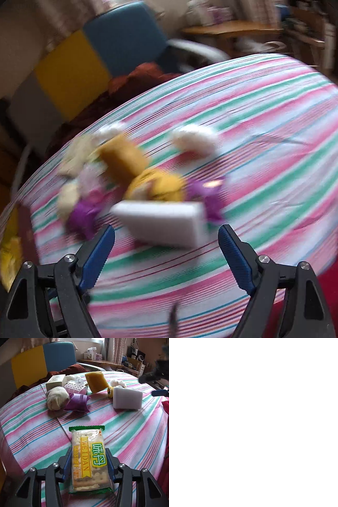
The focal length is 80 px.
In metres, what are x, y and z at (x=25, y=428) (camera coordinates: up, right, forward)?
(-0.010, -0.144, 0.156)

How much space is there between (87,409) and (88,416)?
0.015 meters

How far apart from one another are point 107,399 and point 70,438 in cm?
16.4

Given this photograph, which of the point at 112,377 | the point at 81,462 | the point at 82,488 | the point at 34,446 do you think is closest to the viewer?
the point at 82,488

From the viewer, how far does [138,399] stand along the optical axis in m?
0.186

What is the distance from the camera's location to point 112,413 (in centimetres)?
19.0

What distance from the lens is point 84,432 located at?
12.7cm

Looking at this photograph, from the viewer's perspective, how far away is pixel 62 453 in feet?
0.399

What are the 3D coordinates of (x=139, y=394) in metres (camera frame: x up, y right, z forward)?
(0.086, 0.156, 0.180)

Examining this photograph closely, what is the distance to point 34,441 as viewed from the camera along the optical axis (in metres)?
0.133

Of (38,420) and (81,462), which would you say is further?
(38,420)

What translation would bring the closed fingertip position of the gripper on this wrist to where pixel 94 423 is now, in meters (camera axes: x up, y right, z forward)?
(0.043, 0.014, 0.039)

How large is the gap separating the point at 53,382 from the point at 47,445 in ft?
0.592

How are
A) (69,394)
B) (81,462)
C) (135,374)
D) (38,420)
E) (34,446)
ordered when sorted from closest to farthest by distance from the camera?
(81,462) → (34,446) → (38,420) → (69,394) → (135,374)

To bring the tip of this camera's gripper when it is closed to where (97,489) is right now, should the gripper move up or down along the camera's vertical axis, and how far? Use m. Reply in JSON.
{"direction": "down", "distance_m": 0.029}

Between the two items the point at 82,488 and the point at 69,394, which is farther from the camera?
the point at 69,394

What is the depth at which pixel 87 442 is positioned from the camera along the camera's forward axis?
0.366 ft

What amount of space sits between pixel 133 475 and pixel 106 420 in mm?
130

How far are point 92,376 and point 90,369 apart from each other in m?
0.616

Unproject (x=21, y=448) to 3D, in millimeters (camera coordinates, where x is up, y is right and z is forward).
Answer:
(-51, -133, 122)

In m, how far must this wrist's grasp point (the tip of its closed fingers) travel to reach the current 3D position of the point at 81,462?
0.038

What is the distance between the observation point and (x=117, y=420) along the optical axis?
0.175m

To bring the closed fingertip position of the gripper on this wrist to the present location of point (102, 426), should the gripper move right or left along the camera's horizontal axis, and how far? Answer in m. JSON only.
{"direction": "right", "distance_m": 0.024}

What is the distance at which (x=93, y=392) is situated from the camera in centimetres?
24.0

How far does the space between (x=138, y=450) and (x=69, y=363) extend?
1026 millimetres

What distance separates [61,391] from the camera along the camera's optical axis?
179 millimetres

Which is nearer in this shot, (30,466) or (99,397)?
(30,466)
